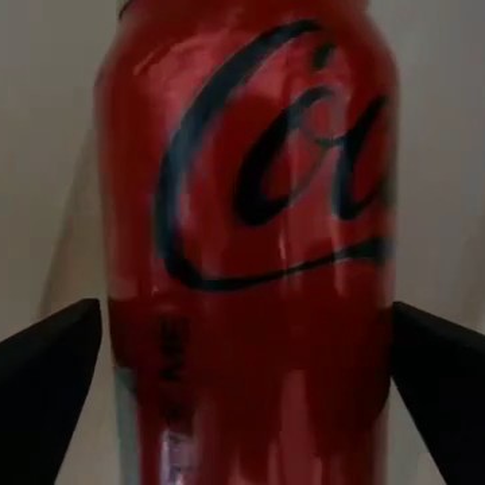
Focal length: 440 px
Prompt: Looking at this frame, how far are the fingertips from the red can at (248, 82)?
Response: 2.3 in

